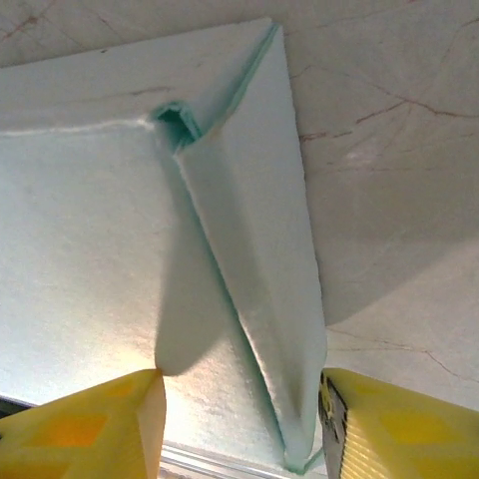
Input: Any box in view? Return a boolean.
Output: True
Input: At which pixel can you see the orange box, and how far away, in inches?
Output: There isn't an orange box in this view.
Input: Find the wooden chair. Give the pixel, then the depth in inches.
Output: There isn't a wooden chair in this view.
